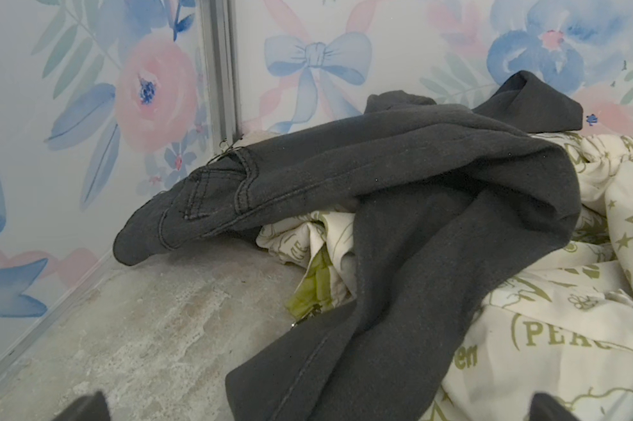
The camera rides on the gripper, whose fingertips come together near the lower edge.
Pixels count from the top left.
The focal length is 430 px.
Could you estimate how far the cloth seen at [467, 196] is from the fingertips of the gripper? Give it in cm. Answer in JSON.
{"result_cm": 21.3}
